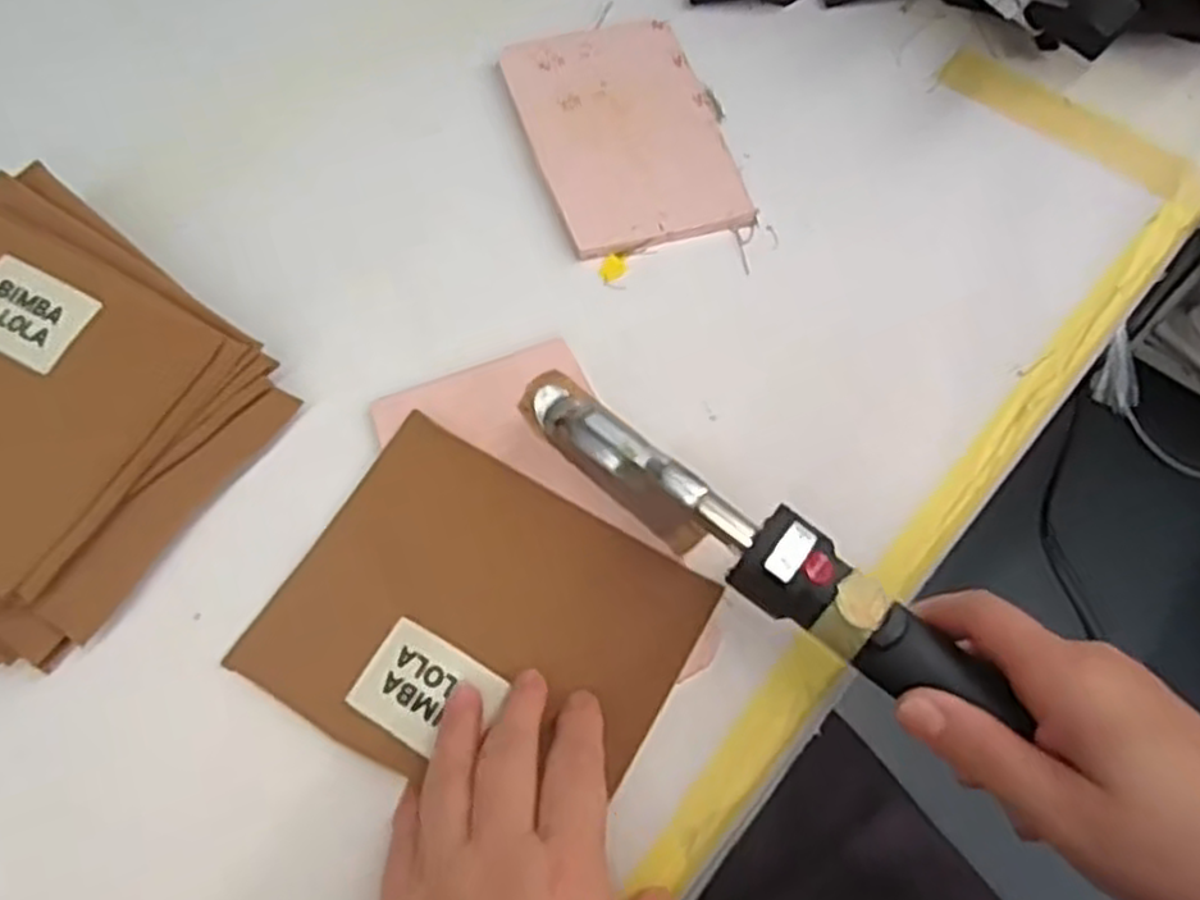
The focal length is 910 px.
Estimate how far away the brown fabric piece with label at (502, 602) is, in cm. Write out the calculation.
Endpoints: (316, 541), (647, 734)
Actual span ≈ 16.5 cm
Span in pixels = √((647 − 316)² + (734 − 541)²) = 383 px
Depth = focal length × actual span ÷ span in pixels = 910 × 16.5 ÷ 383 = 39.2 cm
